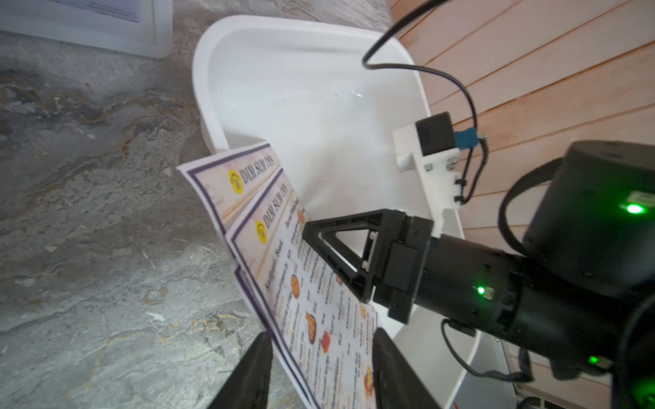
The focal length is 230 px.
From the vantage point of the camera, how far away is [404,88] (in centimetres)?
26.4

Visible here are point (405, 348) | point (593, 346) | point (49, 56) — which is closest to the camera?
point (593, 346)

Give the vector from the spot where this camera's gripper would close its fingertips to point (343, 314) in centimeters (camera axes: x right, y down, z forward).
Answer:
(1.9, 3.5, 10.5)

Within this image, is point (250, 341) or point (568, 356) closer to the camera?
point (568, 356)

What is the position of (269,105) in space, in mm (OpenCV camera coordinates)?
(-51, -95, 224)

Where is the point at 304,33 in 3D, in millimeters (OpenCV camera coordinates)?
(-13, -123, 171)

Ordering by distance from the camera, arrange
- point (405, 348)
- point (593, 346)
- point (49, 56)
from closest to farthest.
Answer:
point (593, 346) → point (49, 56) → point (405, 348)

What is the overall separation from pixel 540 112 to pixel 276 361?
472 millimetres

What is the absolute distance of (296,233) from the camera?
0.18 m

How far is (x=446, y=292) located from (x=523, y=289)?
0.133 ft

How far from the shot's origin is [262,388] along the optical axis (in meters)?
0.08

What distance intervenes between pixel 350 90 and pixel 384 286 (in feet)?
0.73

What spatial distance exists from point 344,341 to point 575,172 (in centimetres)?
17.2

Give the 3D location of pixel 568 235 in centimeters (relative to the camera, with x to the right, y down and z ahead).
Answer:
(12.4, 1.2, 11.5)

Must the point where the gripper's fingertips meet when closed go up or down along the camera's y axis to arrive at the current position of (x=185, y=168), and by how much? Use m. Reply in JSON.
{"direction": "up", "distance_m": 0.066}

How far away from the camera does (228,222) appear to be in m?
0.10

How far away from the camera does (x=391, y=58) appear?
245 mm

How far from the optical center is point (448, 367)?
0.25 metres

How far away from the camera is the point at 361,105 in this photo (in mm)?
296

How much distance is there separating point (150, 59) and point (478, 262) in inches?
10.65

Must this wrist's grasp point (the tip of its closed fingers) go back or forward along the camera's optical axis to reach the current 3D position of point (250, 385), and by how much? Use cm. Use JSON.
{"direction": "back", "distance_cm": 2.8}

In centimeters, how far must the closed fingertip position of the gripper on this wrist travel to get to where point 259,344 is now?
2.6

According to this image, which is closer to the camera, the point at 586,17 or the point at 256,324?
the point at 256,324

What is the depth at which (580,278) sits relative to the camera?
0.12 meters

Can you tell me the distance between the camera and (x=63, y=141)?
144 mm

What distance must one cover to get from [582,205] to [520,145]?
34.1 centimetres

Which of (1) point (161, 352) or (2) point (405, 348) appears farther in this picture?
(2) point (405, 348)
